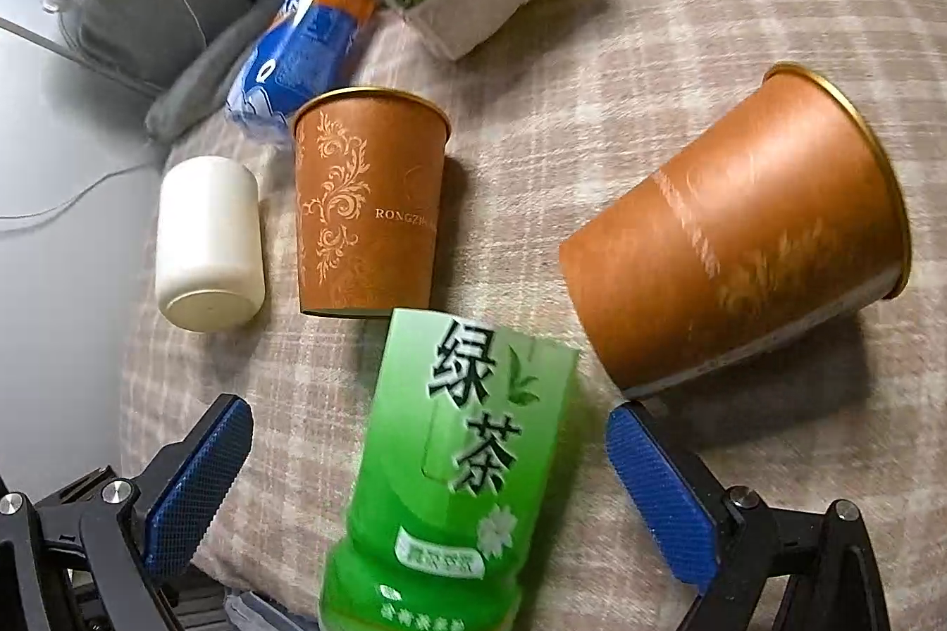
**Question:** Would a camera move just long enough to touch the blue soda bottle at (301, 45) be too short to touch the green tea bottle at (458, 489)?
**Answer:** no

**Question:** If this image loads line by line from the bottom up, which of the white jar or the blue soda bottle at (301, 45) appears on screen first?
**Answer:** the white jar

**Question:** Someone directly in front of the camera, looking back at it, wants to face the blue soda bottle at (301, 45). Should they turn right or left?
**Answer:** right

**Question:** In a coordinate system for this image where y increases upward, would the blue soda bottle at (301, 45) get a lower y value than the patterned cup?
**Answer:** no

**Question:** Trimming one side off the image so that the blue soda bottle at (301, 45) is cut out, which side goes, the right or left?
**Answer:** left

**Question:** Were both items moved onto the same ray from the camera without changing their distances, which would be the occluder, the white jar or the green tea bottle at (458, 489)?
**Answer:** the green tea bottle

